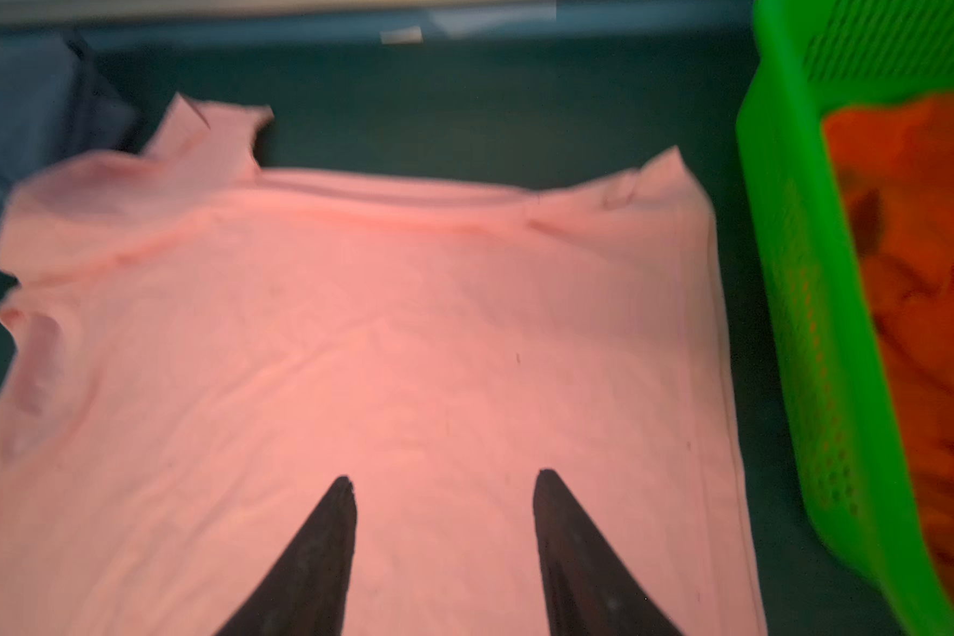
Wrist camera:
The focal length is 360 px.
<question>Which horizontal direction does the green basket at x=851, y=45 take toward the cloth at x=271, y=330 in this image, right or left?</question>
<answer>left</answer>
<question>Relative to the photo, should the cloth at x=271, y=330 be pushed down or up so it arrives at the green basket at x=851, y=45?</question>
<answer>up</answer>
<question>Does 0.1 m of forward motion undershoot the cloth at x=271, y=330, in terms of where the gripper's fingertips end up?</question>
<answer>yes</answer>
